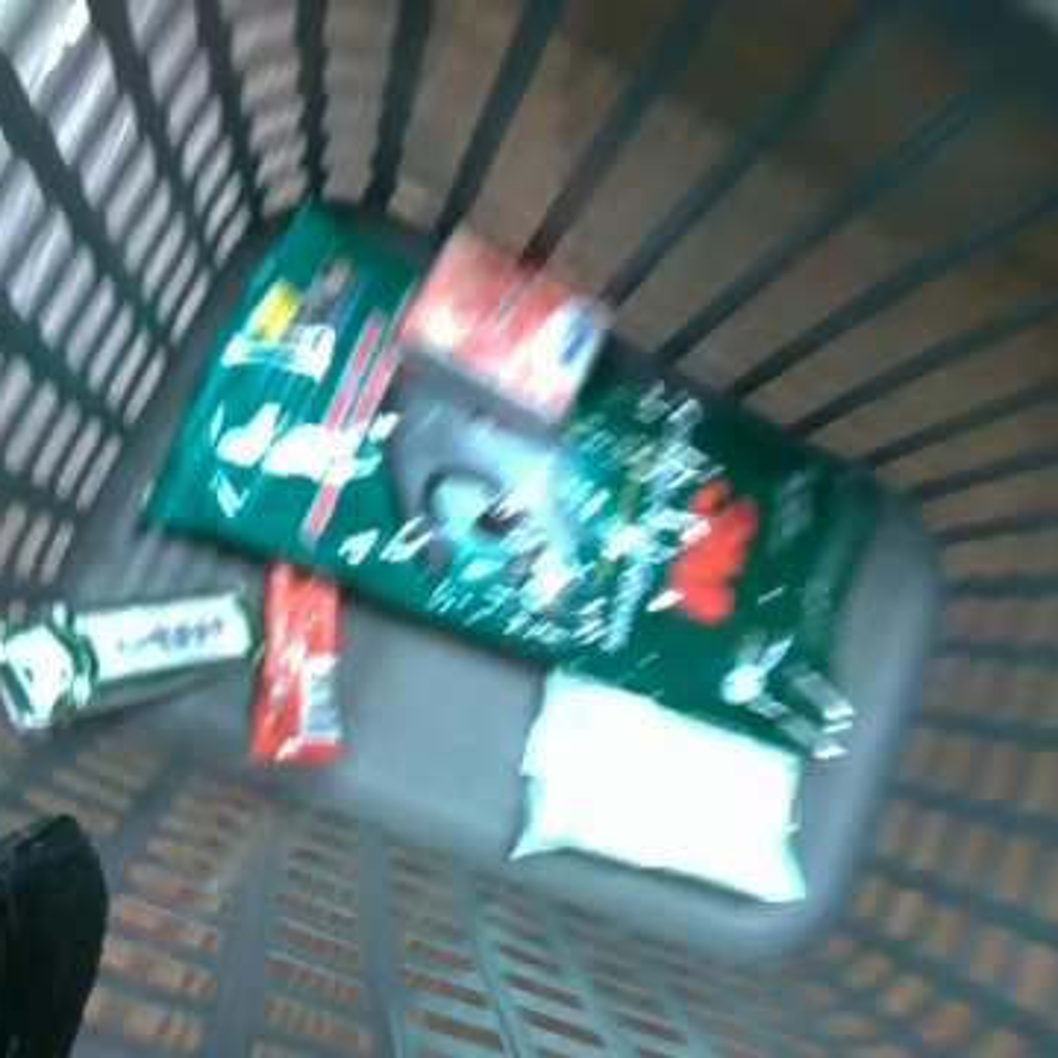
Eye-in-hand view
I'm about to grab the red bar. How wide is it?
approx. 28 mm
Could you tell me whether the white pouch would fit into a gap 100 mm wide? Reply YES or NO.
YES
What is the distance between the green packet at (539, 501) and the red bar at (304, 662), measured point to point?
approx. 114 mm
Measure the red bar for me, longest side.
approx. 74 mm
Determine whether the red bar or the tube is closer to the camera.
the tube
